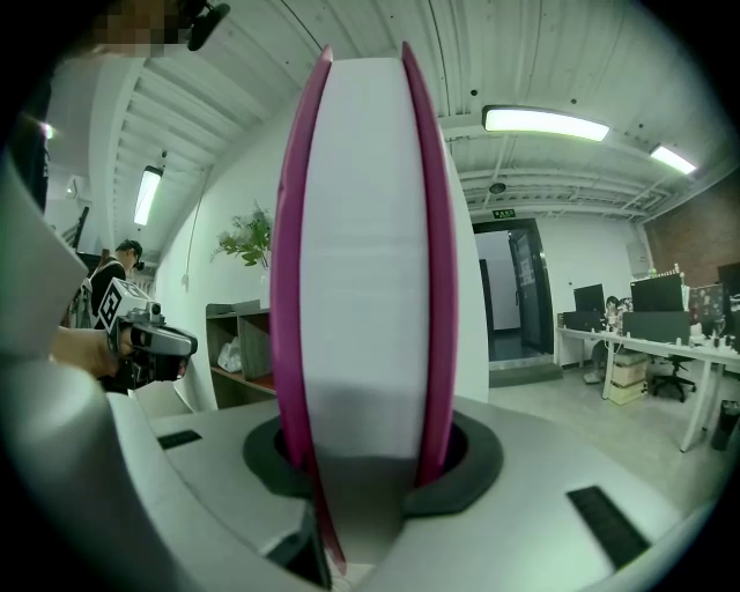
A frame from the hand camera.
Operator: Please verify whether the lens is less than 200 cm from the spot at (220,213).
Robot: yes
